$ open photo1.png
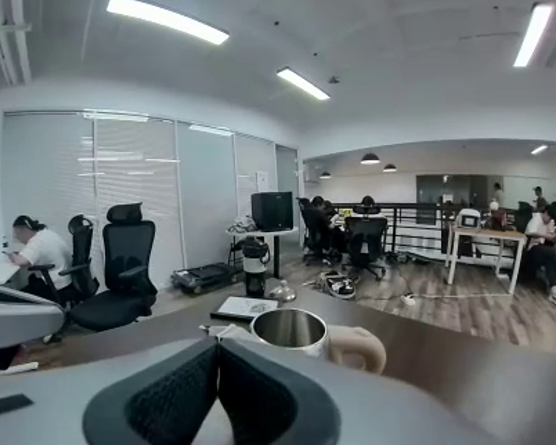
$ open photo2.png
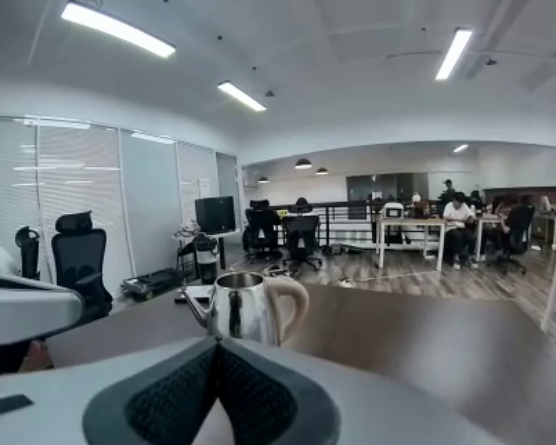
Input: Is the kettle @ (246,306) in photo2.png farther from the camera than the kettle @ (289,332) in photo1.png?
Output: Yep
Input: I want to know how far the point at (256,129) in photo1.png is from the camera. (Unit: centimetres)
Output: Around 386 centimetres
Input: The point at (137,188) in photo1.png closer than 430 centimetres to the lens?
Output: Yep
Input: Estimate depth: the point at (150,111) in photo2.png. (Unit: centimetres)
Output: Around 273 centimetres
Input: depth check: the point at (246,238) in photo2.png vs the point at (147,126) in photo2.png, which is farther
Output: The point at (246,238) in photo2.png
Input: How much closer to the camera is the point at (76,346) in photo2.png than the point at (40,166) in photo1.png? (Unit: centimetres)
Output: 96 centimetres
